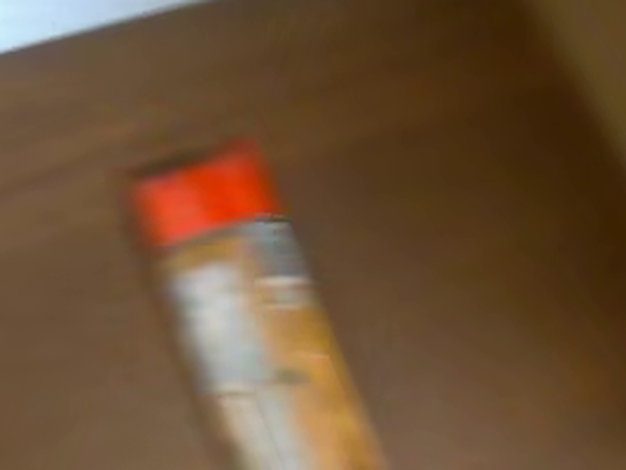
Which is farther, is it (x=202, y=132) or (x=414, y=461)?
(x=202, y=132)

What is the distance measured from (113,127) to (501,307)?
0.304 m

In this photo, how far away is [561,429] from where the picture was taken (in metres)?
0.526

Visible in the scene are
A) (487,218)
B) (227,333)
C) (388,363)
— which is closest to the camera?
(227,333)

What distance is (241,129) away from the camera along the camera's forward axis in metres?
0.557

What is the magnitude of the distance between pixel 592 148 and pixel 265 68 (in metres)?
0.263

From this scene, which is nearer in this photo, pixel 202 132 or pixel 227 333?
pixel 227 333

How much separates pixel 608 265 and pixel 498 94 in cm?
15.4

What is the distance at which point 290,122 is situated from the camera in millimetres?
566

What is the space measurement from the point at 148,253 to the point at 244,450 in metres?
0.147

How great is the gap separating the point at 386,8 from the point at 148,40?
0.643 ft

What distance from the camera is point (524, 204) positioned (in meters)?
0.580

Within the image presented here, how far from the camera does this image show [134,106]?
1.793 feet

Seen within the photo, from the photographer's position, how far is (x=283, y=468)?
0.448 meters

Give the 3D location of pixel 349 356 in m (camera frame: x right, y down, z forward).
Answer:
(0.023, 0.081, 0.513)

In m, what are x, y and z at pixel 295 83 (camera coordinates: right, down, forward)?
(-0.014, -0.116, 0.579)

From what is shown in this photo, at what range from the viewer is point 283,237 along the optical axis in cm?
53.3

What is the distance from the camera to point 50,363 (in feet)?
1.552

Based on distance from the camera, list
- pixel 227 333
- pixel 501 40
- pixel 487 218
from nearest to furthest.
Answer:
pixel 227 333 → pixel 487 218 → pixel 501 40

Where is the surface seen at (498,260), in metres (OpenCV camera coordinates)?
(0.132, 0.018, 0.560)

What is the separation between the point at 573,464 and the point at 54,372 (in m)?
0.344

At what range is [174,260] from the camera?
1.591 ft
